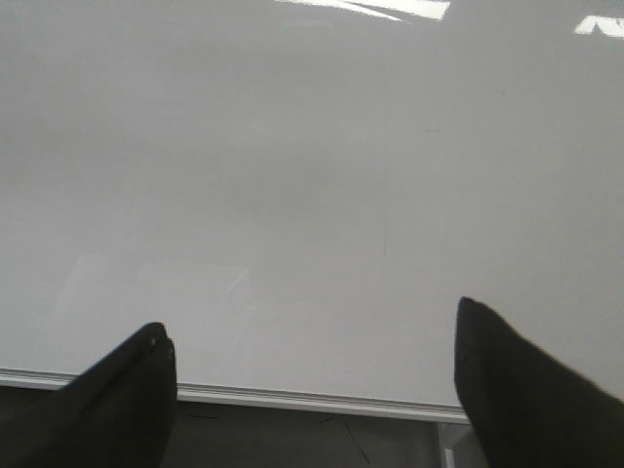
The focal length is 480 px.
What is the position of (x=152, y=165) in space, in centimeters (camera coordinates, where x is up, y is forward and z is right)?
(4.3, 35.8, -11.6)

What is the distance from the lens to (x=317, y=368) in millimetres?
427

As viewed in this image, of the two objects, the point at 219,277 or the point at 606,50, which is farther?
the point at 219,277

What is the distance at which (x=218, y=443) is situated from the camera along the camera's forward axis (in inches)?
42.63

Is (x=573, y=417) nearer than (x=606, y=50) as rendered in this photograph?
Yes

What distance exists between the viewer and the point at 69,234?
0.38m

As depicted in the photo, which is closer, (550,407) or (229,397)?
(550,407)

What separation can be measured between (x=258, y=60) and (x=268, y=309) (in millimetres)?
199

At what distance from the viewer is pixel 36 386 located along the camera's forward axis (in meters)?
0.43

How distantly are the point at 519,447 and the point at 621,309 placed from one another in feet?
1.24

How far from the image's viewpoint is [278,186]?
363mm

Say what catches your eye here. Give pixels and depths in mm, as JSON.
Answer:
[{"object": "rail", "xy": [292, 400], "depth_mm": 439}]

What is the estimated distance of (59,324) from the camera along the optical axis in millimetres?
414

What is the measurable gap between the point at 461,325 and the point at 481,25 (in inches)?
10.50

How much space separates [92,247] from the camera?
1.262 feet

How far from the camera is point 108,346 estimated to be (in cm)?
42.2

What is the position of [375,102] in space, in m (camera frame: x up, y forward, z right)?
(0.084, 0.338, 0.047)
